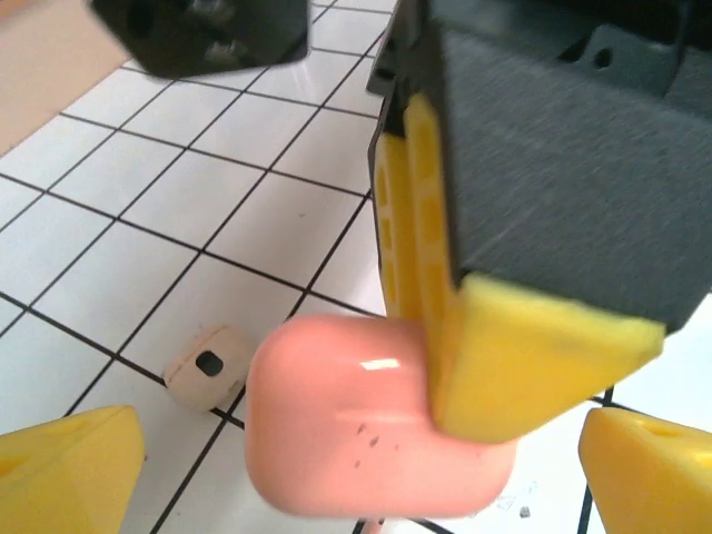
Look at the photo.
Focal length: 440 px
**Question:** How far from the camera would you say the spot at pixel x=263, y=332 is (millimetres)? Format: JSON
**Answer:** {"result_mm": 303}

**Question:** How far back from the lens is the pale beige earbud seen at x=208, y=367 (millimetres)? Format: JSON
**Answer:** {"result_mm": 266}

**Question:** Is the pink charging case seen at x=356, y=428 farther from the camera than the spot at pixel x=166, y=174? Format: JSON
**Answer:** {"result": false}

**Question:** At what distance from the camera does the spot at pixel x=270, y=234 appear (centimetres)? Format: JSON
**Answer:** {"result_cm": 35.5}

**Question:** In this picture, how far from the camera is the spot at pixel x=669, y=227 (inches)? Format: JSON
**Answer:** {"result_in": 2.4}

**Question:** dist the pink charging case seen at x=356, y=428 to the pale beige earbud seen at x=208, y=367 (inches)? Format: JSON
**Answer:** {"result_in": 8.1}

